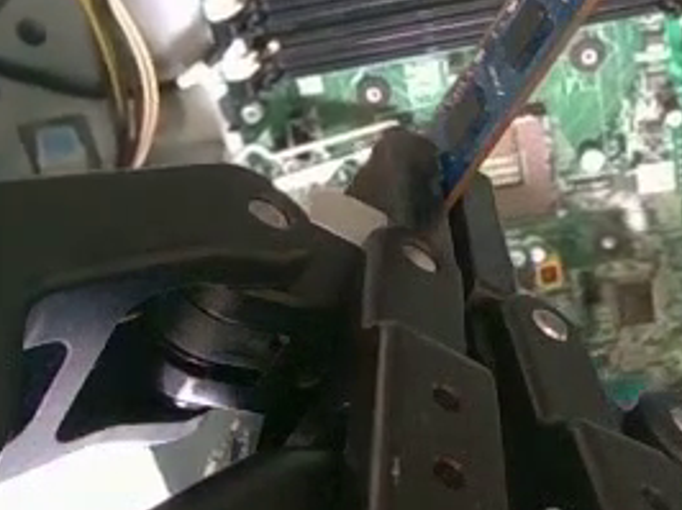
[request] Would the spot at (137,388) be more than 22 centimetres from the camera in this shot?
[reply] no
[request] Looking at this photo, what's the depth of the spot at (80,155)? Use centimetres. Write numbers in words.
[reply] thirty-eight centimetres
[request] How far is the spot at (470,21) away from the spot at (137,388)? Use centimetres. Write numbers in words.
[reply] twenty-five centimetres
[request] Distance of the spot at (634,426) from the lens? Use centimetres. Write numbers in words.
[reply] eleven centimetres
